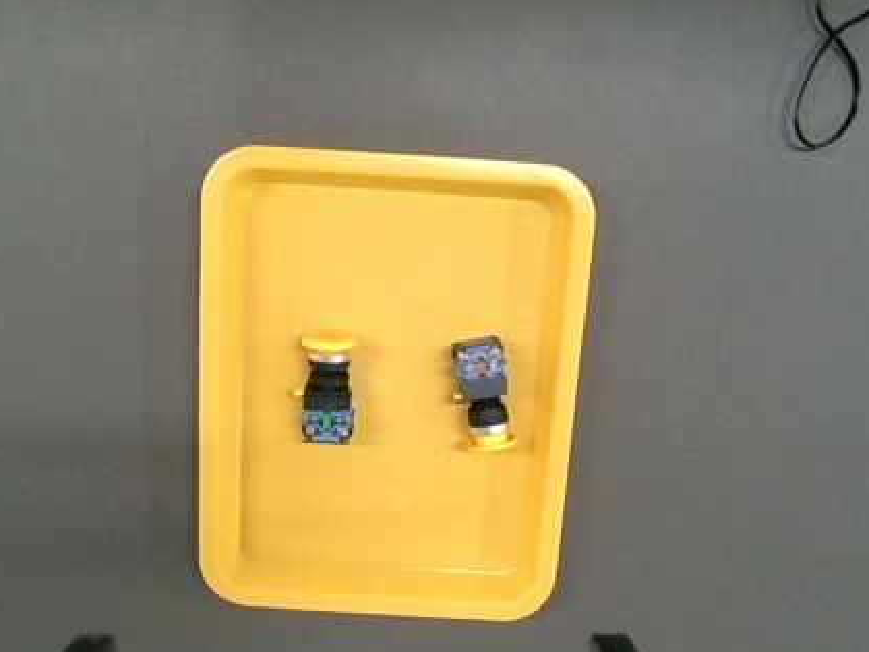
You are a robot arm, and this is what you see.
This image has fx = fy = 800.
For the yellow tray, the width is 27 cm.
